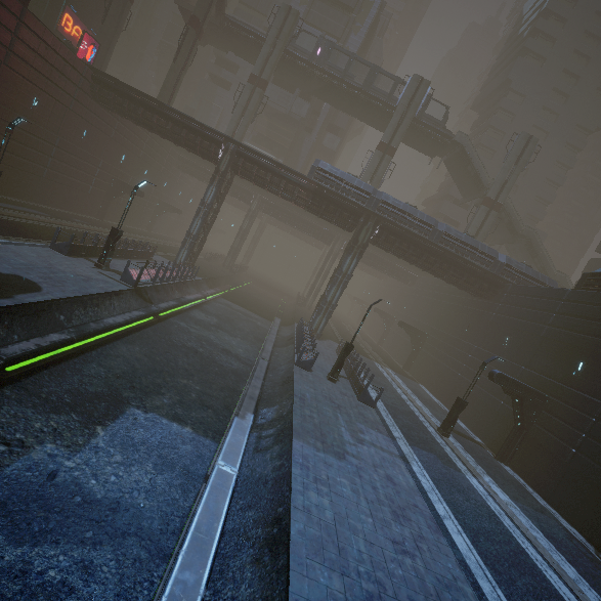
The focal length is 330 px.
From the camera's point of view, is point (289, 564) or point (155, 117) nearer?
point (289, 564)

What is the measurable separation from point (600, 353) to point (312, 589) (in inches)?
810

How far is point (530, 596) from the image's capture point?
8.99 metres

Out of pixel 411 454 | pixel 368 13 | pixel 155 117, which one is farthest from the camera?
pixel 368 13

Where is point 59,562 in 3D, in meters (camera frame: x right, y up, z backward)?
(-4.08, -4.44, -5.38)

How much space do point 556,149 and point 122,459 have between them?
6883 centimetres

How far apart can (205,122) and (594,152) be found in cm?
7976

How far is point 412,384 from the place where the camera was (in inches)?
1245

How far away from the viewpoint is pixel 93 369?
11.0 meters

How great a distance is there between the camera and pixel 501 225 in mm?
42878

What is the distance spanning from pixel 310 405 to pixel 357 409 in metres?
3.80

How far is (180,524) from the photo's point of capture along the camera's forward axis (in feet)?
23.4

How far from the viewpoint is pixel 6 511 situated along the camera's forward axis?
570 centimetres

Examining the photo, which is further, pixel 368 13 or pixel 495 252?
pixel 368 13

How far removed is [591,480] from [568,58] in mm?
63536

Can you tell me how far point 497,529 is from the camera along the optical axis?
11725mm

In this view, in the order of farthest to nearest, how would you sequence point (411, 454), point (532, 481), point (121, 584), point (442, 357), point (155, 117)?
point (442, 357), point (155, 117), point (532, 481), point (411, 454), point (121, 584)

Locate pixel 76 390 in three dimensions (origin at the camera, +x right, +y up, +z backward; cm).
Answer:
(-672, -270, -958)

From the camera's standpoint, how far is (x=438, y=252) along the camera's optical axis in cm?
2867

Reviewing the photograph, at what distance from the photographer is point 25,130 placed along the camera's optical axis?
23617 millimetres

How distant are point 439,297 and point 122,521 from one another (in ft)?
128

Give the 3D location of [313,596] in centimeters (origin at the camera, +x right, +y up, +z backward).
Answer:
(23, -533, -585)
